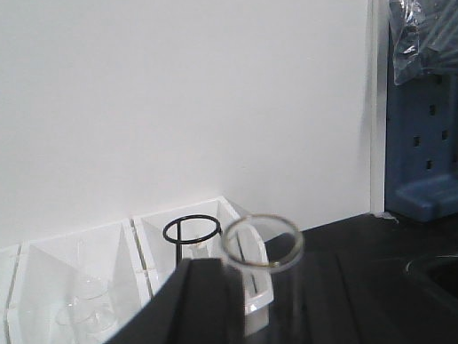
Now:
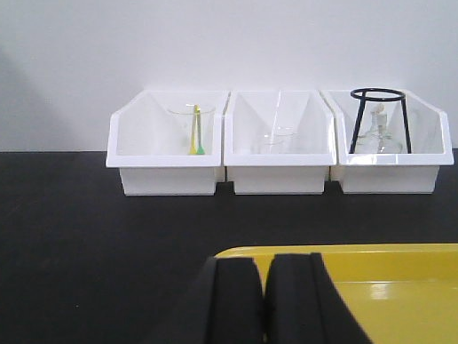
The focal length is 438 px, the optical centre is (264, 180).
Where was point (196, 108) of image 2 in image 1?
out of view
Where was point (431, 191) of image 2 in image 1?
[267, 323]
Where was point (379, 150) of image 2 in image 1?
hidden
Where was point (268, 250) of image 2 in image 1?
out of view
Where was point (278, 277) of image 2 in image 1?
on the gripper
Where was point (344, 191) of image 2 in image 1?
out of view
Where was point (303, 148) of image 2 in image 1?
[123, 299]
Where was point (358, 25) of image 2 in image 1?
[158, 146]
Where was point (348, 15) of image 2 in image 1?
[145, 139]
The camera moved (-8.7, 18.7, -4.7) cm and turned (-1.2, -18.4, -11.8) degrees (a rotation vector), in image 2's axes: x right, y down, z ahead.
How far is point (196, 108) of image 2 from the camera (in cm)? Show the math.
In image 1: out of view, so can't triangulate
Depth by eye ≈ 67.2 cm
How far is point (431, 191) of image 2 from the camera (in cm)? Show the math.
In image 1: (267, 323)
Lens distortion: small
Corrected for the turn = (267, 323) rotated by (1.2, 18.4, 11.8) degrees = (381, 331)
Shift in y = 331 - 191 = 140 px
Pixels from centre = 331 - 180 = 151 px
Depth = (focal length * move down - pixels from centre * move ahead) / shift = (438 * 18.7 - 151 * (-4.7)) / 140 = (8190.6 - (-709.7)) / 140 = 8900.3 / 140 = 63.6 cm
